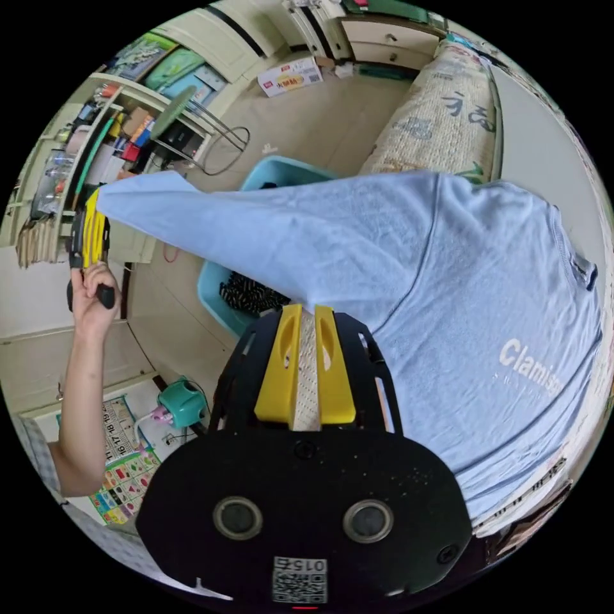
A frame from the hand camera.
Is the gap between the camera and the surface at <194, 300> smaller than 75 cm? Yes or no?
no

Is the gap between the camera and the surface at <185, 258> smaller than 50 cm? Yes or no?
no

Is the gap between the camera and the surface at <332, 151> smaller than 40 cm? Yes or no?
no

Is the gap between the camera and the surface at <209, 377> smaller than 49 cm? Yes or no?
no

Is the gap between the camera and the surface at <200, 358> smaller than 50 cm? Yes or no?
no

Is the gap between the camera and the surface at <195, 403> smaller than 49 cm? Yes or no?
no

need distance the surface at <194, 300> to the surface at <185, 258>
around 35.8 cm

